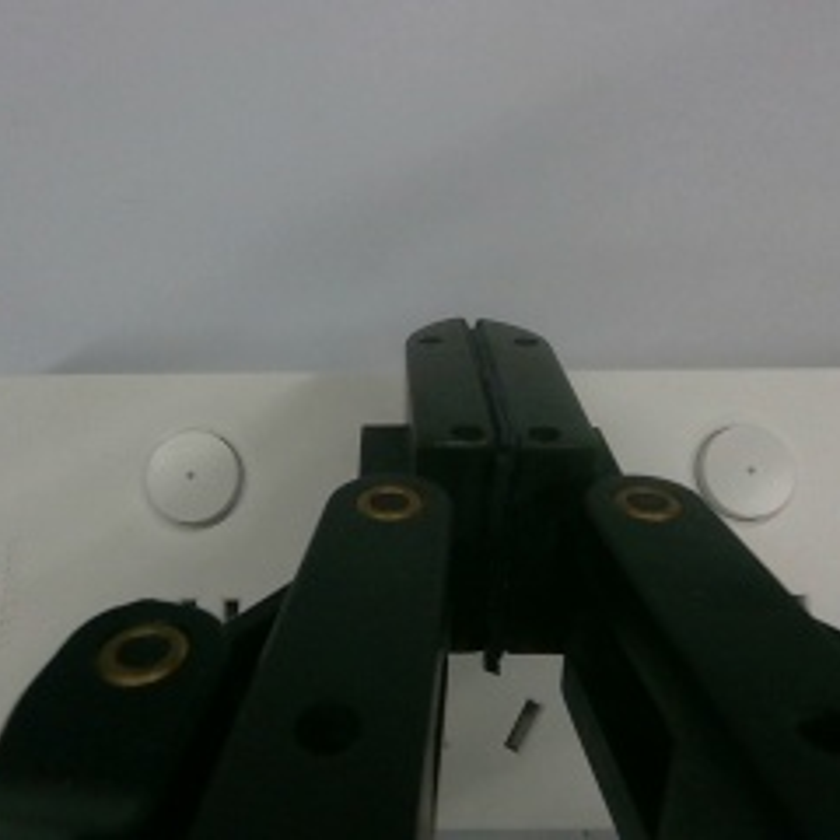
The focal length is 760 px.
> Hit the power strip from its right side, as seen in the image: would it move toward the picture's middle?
no
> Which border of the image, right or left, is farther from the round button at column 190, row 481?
right
